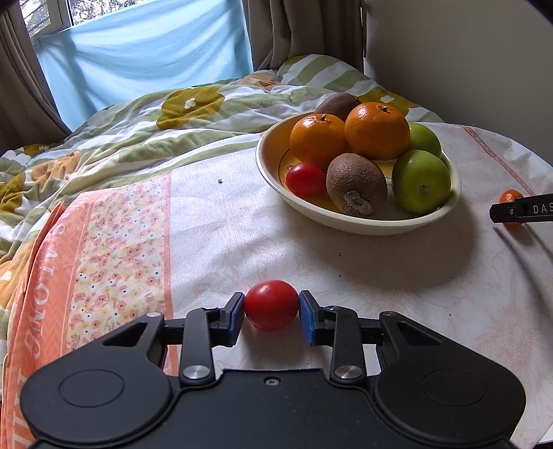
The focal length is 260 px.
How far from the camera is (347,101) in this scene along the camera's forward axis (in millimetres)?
246

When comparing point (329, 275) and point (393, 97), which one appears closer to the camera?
point (329, 275)

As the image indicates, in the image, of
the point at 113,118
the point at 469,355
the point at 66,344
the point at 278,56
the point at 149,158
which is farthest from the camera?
the point at 278,56

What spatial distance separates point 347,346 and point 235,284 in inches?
4.74

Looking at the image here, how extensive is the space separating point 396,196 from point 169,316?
201 mm

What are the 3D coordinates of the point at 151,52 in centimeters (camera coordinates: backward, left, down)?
(-100.4, 65.0, -101.3)

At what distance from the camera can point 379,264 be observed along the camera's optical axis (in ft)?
0.605

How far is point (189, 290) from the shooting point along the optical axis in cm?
18.4

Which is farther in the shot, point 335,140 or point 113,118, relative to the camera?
point 113,118

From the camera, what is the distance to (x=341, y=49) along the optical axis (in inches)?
43.21

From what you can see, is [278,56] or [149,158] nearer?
[149,158]

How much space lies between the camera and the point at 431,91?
0.806 metres

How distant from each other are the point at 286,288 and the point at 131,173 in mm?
696

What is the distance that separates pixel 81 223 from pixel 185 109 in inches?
27.79

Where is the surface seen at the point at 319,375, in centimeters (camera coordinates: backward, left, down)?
(-6.1, -1.3, 3.6)

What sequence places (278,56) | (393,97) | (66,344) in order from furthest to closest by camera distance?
(278,56) → (393,97) → (66,344)

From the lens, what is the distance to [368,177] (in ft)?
0.585

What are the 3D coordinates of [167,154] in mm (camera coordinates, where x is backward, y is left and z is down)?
(-670, 300, -245)

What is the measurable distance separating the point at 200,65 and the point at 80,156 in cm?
84.4

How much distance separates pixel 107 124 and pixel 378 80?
4.483 feet

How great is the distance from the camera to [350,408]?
0.049m

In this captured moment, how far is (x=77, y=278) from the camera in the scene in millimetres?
197

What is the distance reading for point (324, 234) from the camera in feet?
0.679
